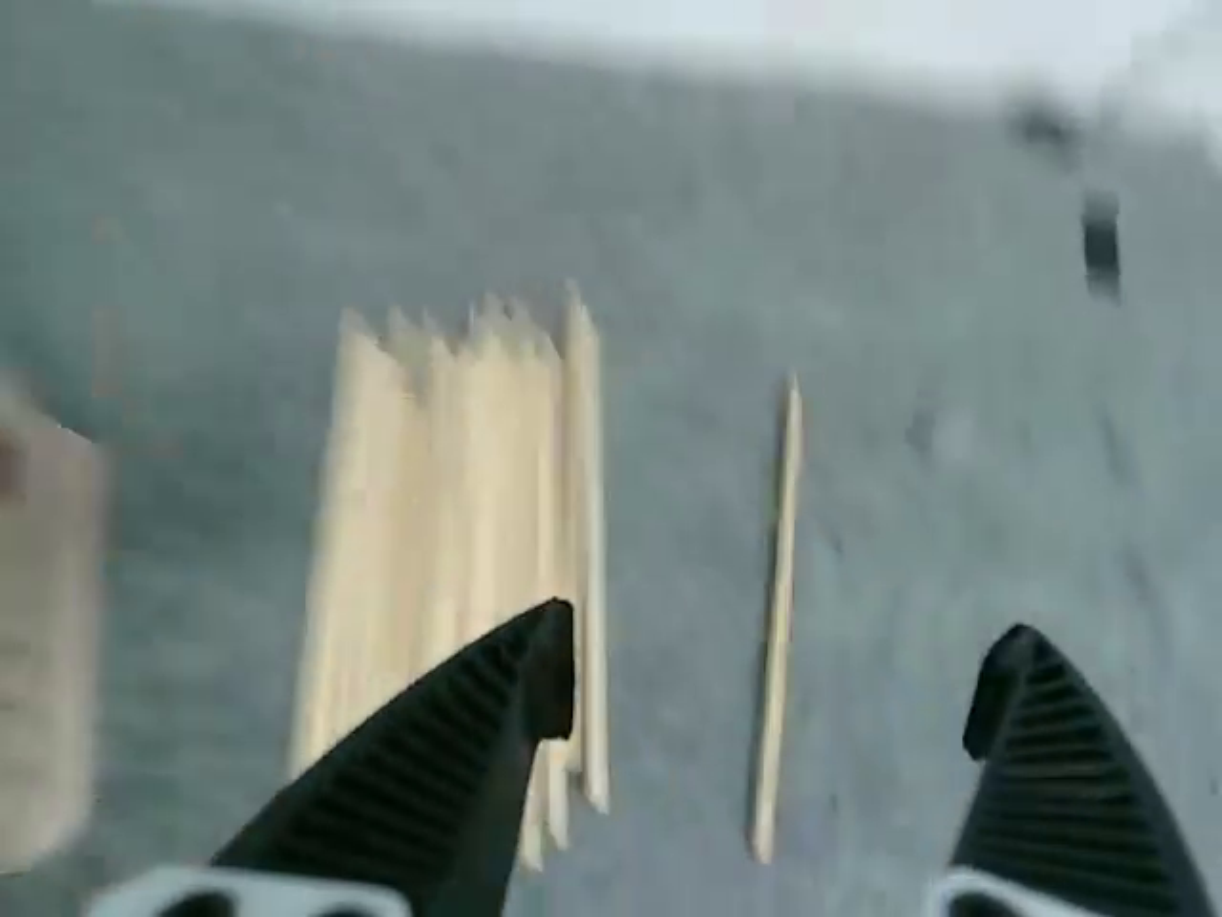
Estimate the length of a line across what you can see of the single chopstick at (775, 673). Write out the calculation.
True size ≈ 18.6 cm
Edges: (761, 860), (798, 388)
Size in the image = sqrt((798 - 761)^2 + (860 - 388)^2) = 473 px
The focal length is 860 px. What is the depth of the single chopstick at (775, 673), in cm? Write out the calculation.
Distance = focal length * true size / size in the image = 860 * 18.6 / 473 = 33.8 cm
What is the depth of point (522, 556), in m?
0.319
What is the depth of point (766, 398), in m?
0.367
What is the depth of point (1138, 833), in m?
0.081
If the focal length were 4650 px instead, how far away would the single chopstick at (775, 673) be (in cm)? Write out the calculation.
Distance = focal length * true size / size in the image = 4650 * 18.6 / 473 = 182.9 cm
